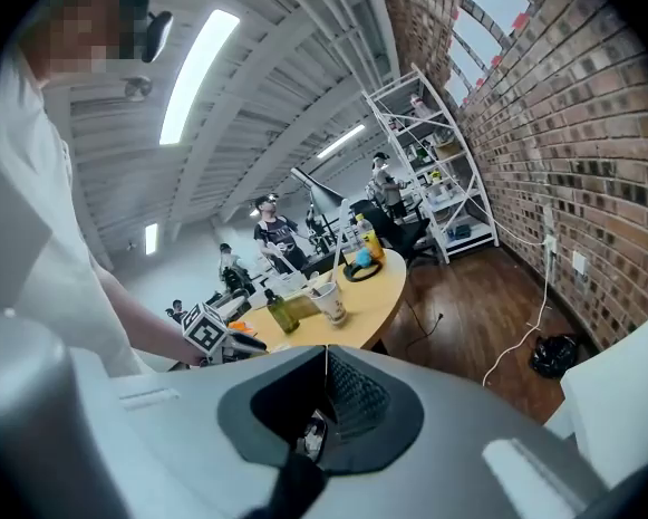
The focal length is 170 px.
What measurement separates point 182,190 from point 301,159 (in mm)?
2940

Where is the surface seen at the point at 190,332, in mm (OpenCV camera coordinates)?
(-251, 133, 252)

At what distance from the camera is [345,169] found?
418.6cm

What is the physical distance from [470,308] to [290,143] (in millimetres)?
3857

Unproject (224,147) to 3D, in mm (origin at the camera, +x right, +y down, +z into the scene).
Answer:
(-1773, -2005, 2467)

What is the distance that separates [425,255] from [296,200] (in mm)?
3738

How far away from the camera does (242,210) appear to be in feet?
16.792

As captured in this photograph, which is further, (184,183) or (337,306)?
(184,183)

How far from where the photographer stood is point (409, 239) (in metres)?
1.697

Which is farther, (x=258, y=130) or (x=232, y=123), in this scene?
(x=258, y=130)

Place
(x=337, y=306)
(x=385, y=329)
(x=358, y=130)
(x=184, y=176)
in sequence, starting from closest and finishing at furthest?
(x=385, y=329)
(x=337, y=306)
(x=184, y=176)
(x=358, y=130)

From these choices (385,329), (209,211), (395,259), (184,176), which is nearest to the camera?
(385,329)

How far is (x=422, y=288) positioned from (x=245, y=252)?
474.7cm

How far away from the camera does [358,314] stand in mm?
424

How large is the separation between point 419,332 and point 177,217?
194.90 inches

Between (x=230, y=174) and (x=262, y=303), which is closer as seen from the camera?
(x=262, y=303)

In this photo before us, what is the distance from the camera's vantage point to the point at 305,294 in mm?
543

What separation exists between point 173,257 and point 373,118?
604.7 centimetres

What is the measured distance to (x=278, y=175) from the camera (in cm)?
434.6

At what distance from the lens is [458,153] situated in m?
1.181

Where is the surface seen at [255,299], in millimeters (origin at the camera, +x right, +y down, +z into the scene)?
(-409, 240, 957)

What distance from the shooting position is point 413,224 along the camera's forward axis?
1.819 meters

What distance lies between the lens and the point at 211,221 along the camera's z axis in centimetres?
448.7
